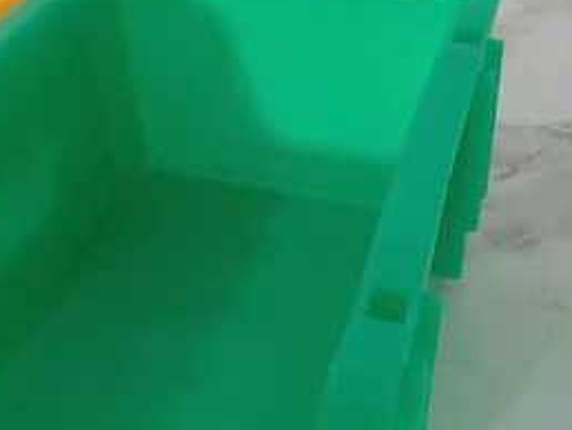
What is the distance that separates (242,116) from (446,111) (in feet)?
0.33

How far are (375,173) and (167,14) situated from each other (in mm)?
79

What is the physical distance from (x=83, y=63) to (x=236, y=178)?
0.226 ft

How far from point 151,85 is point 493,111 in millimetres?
111

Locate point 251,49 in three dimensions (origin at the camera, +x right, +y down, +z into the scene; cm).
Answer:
(-1.0, -4.9, 25.6)

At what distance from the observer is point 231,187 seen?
0.940 feet

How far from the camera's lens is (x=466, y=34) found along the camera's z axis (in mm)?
209

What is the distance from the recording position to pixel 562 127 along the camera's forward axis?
31.0 cm

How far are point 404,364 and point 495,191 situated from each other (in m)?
0.16

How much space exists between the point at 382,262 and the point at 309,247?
115 mm

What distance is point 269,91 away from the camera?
0.26 meters

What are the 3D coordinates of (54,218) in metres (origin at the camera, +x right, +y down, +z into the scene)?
(-0.063, 0.001, 0.238)

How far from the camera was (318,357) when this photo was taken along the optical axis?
0.752 ft

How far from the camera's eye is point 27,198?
0.23 meters

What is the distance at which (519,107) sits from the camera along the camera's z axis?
321mm

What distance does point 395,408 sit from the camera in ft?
0.43

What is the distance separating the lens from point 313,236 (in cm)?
26.7

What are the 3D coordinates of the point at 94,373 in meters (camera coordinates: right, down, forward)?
(-0.050, 0.041, 0.228)
